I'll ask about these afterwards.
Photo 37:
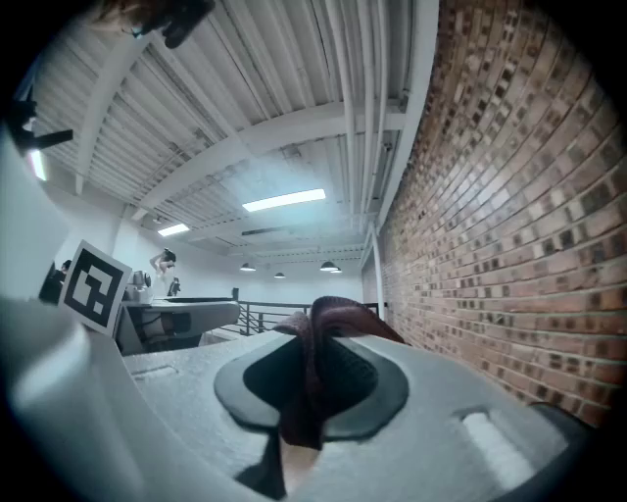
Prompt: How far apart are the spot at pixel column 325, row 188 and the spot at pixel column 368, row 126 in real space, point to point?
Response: About 153 centimeters.

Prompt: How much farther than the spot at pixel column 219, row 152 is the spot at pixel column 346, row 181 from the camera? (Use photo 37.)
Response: About 96 centimeters.

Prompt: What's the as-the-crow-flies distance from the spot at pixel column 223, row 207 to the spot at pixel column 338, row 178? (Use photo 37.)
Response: About 260 centimeters.

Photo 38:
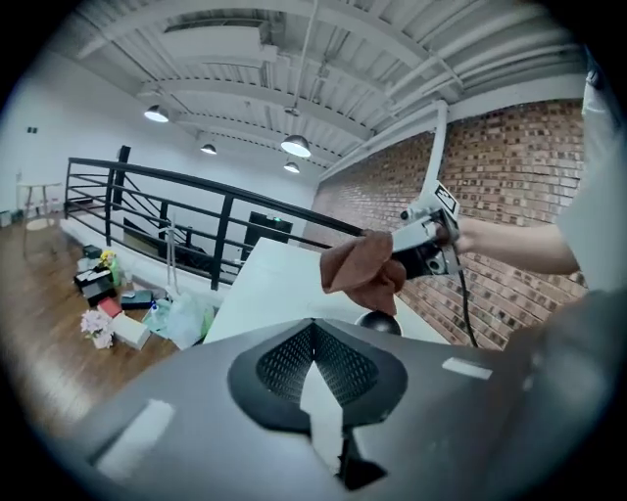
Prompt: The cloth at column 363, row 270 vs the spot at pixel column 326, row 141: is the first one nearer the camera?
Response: Yes.

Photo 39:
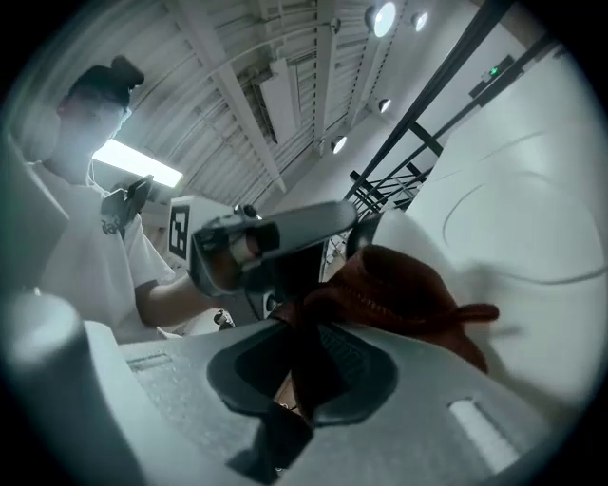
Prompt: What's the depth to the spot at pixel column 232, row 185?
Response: About 285 centimeters.

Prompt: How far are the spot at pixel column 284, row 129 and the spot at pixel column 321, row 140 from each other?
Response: About 177 centimeters.

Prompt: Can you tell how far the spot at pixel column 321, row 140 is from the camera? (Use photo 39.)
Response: About 359 centimeters.

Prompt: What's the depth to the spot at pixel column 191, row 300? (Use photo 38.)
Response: About 71 centimeters.

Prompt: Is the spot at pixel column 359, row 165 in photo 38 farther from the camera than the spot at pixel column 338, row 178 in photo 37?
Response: Yes.

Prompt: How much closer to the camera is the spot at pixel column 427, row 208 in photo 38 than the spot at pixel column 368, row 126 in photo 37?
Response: 85 centimeters.

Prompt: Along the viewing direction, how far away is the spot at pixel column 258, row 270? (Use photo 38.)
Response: About 40 centimeters.

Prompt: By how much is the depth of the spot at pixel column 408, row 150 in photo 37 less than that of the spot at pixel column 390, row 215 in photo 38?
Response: 56 centimeters.

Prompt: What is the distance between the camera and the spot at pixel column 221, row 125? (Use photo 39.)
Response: About 159 centimeters.

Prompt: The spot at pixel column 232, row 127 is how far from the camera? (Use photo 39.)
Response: About 175 centimeters.

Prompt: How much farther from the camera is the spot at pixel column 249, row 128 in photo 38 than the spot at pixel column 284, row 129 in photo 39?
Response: 122 centimeters.

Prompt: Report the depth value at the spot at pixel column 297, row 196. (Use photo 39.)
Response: About 470 centimeters.

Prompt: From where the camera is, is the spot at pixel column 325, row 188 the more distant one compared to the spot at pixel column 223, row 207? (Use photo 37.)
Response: No.

